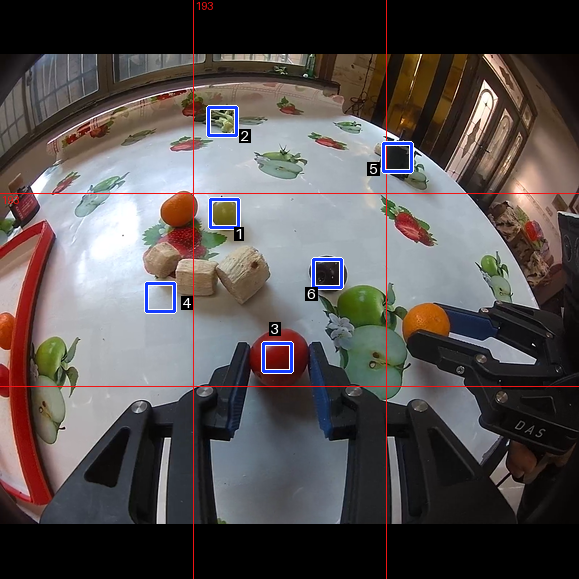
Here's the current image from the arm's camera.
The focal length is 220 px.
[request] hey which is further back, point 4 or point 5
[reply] point 5
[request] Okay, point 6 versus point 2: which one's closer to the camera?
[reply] point 6
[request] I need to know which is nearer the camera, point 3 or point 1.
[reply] point 3
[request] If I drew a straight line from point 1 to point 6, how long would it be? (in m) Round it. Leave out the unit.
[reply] 0.10
